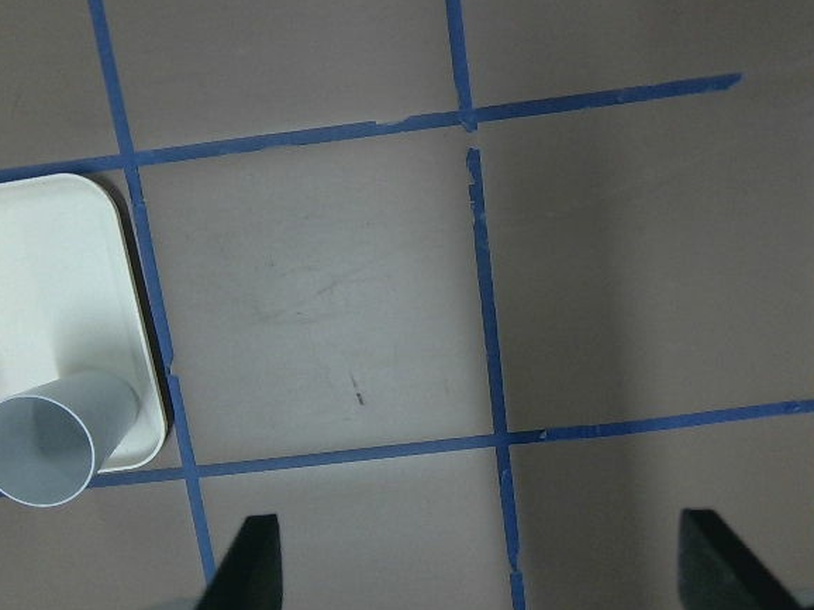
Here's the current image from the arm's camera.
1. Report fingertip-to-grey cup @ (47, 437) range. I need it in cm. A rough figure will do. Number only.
42
